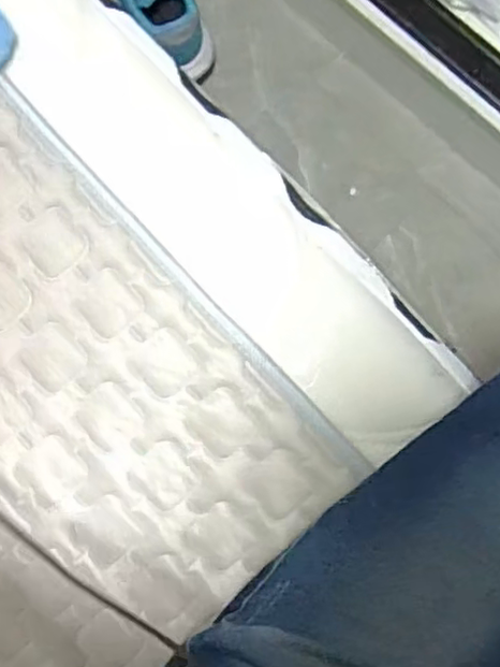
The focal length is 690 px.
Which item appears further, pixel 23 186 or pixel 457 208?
pixel 457 208

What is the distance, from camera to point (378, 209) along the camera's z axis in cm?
112.2

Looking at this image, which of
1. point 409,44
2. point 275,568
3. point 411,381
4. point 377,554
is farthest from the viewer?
point 409,44

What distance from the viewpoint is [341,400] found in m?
0.545

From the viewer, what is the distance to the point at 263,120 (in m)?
1.085

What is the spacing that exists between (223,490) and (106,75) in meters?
0.352

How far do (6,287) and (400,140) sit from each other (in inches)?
28.85

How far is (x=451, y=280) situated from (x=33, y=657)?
0.829 meters

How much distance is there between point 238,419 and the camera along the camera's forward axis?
0.546 meters

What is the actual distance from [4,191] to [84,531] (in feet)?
0.934

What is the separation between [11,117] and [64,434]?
0.259 m

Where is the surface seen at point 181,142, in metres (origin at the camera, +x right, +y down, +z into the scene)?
(-0.056, -0.152, 0.569)

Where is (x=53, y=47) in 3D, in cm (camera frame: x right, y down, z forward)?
(-16.4, -23.4, 58.4)

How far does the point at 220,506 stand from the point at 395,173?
0.721 metres

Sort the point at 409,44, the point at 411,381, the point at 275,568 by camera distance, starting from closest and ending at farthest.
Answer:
the point at 275,568 < the point at 411,381 < the point at 409,44

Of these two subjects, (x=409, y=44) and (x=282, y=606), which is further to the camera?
(x=409, y=44)

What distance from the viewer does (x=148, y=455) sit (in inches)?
21.45

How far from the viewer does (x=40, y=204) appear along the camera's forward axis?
1.831 ft

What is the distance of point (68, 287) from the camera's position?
0.552 metres

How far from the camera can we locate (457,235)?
1.092 meters

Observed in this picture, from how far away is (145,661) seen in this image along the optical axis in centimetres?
52.6

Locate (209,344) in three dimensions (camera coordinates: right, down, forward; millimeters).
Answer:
(-32, 9, 545)

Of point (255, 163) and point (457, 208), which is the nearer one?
point (255, 163)
